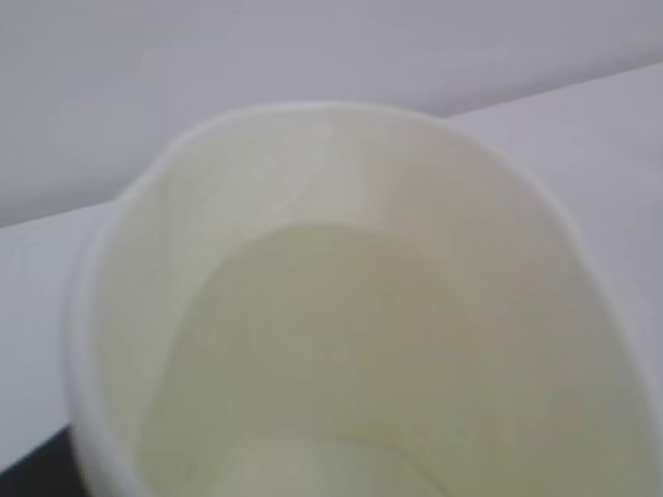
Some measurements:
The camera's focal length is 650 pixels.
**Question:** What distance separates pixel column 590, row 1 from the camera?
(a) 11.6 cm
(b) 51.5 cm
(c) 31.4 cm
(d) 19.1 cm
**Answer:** (b)

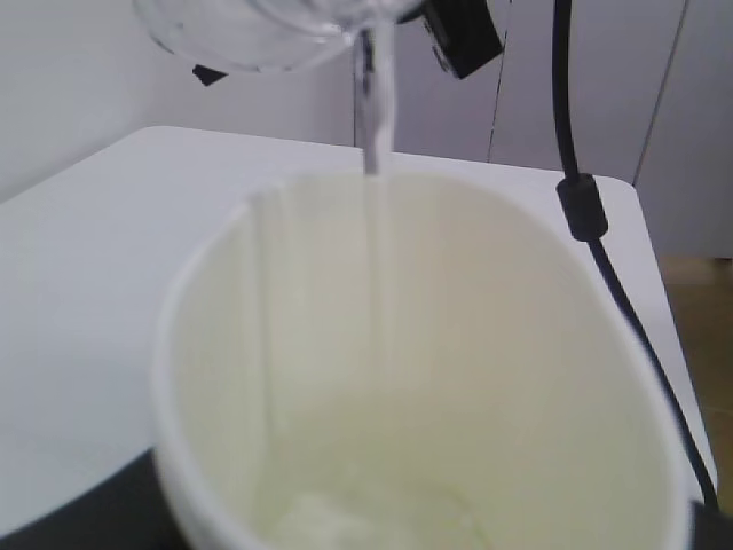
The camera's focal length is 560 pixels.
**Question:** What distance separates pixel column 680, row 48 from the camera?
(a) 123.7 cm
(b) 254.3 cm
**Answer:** (a)

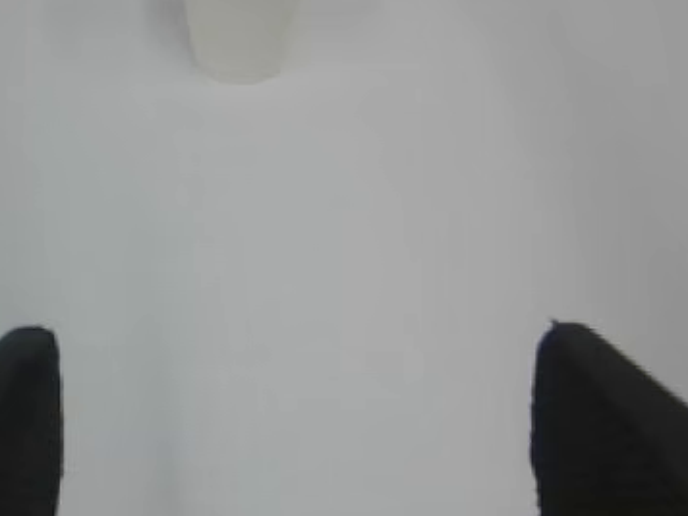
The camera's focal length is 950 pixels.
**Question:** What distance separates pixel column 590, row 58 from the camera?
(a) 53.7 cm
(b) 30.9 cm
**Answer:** (a)

